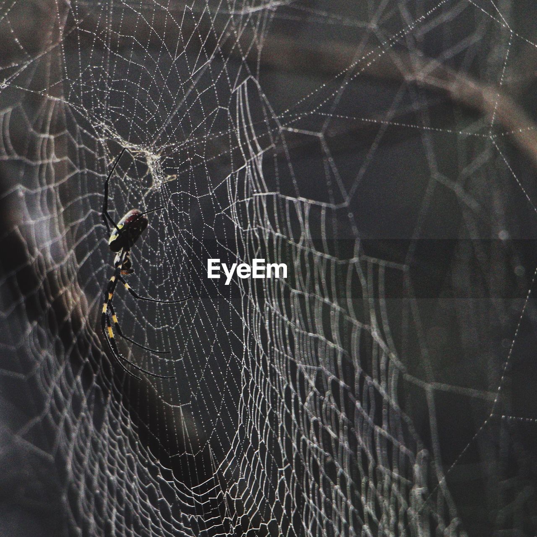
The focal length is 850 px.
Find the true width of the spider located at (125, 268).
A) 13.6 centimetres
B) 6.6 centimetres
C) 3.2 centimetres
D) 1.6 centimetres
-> C) 3.2 centimetres
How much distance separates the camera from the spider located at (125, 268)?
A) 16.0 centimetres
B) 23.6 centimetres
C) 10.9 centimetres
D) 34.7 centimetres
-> D) 34.7 centimetres
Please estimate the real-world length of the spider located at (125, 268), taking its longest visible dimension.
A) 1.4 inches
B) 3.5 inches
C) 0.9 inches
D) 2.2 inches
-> B) 3.5 inches
